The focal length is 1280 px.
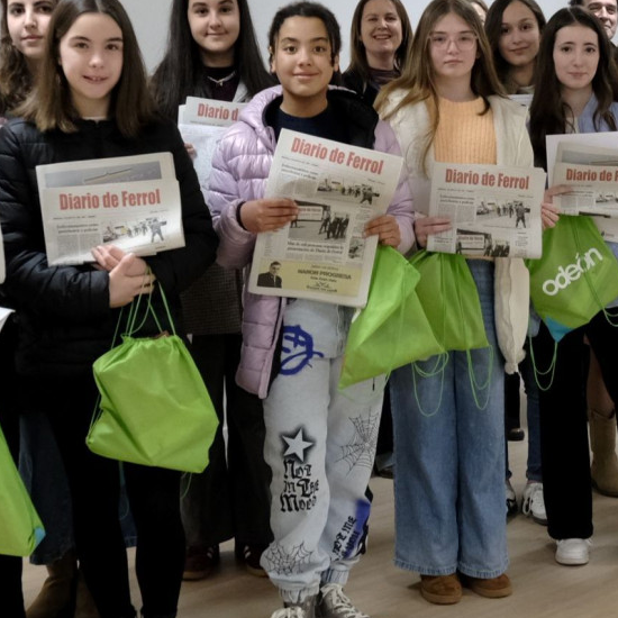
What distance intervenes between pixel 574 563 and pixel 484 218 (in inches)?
46.0

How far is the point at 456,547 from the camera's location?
3513mm

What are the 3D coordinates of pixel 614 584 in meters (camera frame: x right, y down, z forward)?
(0.86, 0.77, 3.62)

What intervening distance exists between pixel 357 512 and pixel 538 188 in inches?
37.1

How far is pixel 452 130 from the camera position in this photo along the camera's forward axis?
3297mm

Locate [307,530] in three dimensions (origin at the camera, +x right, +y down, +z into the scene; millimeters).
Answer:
(-4, 540, 3140)

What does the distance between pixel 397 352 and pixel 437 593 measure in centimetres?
84

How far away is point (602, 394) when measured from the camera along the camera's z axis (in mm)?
4416

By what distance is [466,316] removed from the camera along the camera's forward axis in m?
3.25

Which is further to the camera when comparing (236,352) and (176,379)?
(236,352)

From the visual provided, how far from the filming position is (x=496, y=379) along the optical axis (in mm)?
3404

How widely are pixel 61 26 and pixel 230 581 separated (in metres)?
1.74

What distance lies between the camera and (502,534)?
352 centimetres

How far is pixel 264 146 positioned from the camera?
3.04 m

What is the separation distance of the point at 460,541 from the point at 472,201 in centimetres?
97

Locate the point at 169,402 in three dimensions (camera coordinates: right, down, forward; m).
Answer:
(-0.30, 0.20, 2.72)

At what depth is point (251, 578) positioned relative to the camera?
3775mm

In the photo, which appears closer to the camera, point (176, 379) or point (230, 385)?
point (176, 379)

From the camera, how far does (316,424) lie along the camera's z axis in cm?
309

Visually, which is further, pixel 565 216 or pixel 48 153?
pixel 565 216

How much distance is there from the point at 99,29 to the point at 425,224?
966 mm
